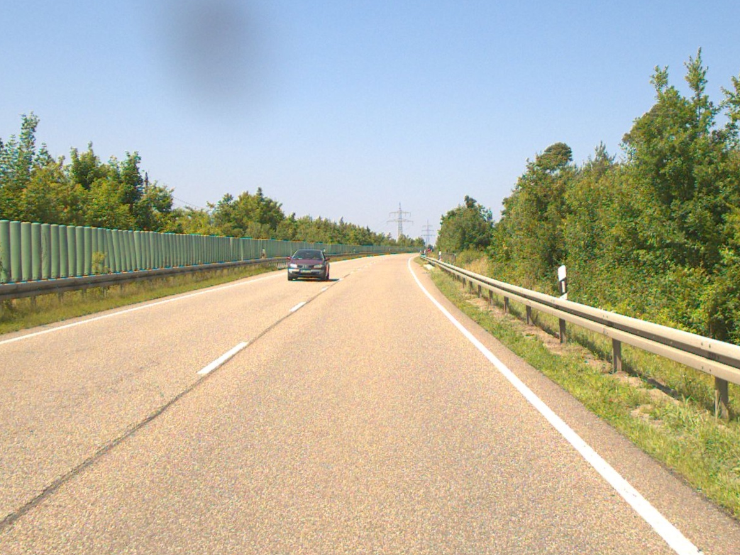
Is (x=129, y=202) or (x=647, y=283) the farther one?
(x=129, y=202)

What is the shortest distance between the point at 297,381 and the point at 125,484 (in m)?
5.08

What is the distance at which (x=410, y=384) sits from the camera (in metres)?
11.5

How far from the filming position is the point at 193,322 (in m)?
20.2

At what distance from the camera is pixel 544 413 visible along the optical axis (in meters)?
9.52

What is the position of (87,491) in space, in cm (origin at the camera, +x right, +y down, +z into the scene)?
(-175, 126, 640)

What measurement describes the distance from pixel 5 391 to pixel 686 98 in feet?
51.4

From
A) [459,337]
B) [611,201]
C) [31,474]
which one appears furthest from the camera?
[611,201]

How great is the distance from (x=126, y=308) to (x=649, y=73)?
43.1 ft

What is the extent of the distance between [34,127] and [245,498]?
1194 inches

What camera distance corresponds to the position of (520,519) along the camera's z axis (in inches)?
230

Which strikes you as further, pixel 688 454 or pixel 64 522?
pixel 688 454

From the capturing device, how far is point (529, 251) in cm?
4614

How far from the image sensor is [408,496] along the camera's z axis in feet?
20.9

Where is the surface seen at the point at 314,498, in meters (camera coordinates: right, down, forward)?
(-0.34, 1.28, 6.22)

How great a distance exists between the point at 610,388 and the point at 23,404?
5932mm

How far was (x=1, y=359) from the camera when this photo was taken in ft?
44.9

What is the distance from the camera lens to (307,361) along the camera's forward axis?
534 inches

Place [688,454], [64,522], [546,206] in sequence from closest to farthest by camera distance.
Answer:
[64,522]
[688,454]
[546,206]

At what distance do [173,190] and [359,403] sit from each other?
175ft

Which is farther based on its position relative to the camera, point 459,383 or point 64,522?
point 459,383

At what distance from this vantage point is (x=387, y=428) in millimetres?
8631

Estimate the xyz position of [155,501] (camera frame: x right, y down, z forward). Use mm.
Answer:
(-1282, 1278, 6161)
